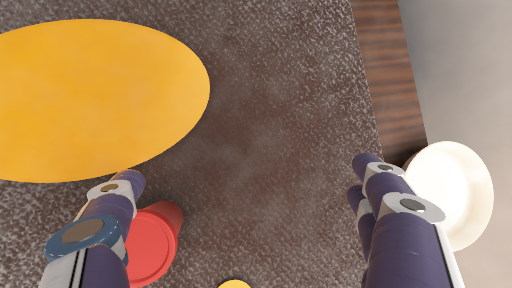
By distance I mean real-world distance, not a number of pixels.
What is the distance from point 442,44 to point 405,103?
76.3 centimetres

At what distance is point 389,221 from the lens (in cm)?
6.2

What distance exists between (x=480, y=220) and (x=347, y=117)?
300 millimetres

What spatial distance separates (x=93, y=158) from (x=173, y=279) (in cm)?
18.5

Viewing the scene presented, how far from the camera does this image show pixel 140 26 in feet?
0.834

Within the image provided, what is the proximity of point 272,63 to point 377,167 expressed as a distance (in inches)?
8.98

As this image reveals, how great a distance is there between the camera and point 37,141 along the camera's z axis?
23.3 cm

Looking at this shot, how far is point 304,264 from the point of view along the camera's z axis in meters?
0.280

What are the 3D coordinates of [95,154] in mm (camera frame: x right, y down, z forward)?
(-200, 13, 241)

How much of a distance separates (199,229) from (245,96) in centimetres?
19.3

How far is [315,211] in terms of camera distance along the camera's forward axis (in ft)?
0.936

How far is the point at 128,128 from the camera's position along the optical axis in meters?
0.248

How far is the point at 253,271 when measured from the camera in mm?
269

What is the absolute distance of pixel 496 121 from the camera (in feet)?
2.302

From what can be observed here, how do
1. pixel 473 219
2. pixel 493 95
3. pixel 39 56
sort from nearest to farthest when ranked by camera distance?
pixel 39 56 < pixel 473 219 < pixel 493 95

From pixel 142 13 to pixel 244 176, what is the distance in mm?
258

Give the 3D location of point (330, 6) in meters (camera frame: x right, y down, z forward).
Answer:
(0.115, -0.213, 0.300)

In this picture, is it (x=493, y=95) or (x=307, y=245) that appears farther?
(x=493, y=95)

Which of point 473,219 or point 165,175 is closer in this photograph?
point 165,175

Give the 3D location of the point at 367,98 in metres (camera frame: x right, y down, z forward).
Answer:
(0.175, -0.071, 0.304)

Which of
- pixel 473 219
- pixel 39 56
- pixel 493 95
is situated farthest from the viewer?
pixel 493 95

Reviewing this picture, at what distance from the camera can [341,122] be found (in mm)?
296

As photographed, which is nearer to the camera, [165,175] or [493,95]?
[165,175]
